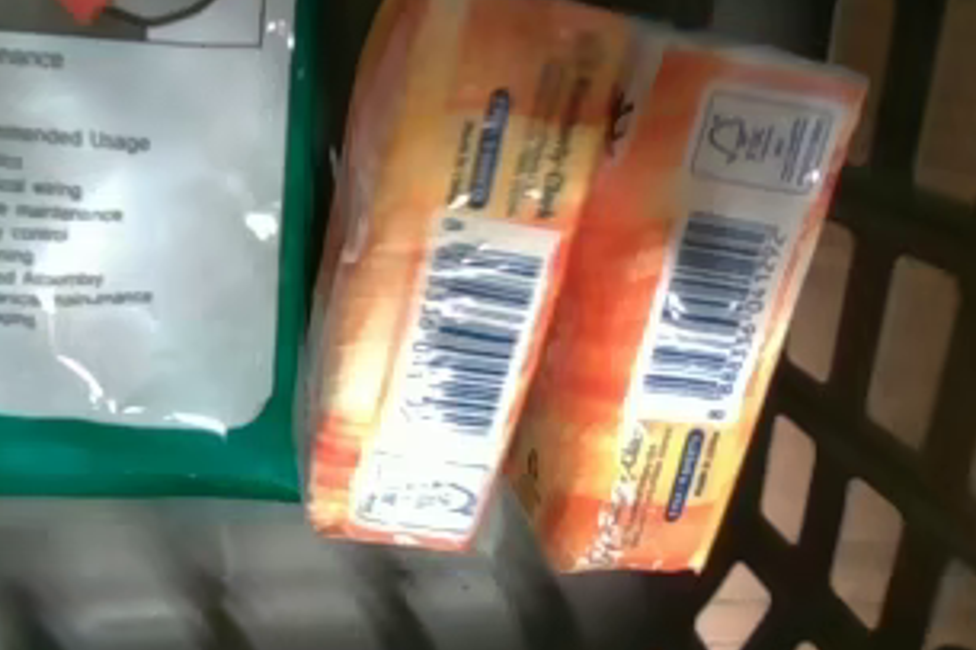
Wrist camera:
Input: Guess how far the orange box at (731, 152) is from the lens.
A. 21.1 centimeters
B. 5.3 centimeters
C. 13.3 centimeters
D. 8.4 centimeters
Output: C.
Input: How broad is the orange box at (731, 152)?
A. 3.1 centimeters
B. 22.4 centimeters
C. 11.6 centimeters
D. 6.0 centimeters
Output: A.
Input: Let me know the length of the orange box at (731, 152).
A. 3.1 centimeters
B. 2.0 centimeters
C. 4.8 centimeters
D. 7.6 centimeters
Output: D.
